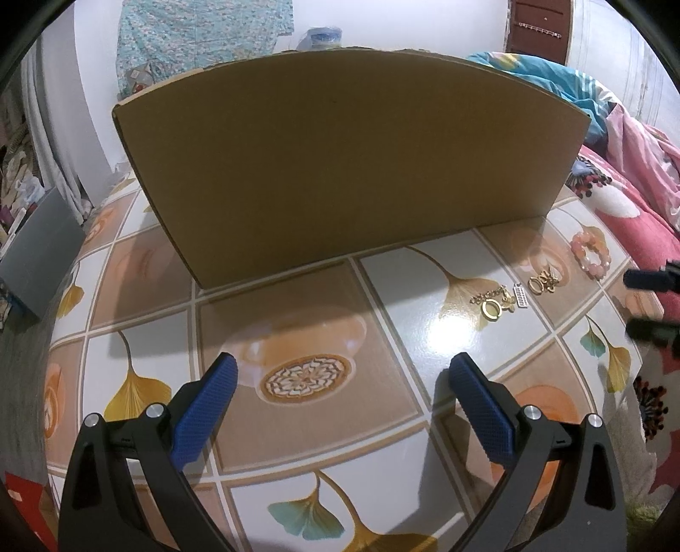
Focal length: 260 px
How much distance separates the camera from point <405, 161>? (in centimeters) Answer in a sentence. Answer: Point <405, 161> has a depth from the camera of 11.0 centimeters.
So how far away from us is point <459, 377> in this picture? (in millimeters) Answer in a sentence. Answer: The depth of point <459, 377> is 98 millimeters.
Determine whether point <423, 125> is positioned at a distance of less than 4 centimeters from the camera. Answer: no
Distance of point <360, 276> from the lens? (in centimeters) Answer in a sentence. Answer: Point <360, 276> is at a depth of 14.6 centimeters.
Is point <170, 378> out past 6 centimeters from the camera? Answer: yes
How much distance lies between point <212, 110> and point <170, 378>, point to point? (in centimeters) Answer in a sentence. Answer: From point <212, 110> to point <170, 378> it is 12.4 centimeters.
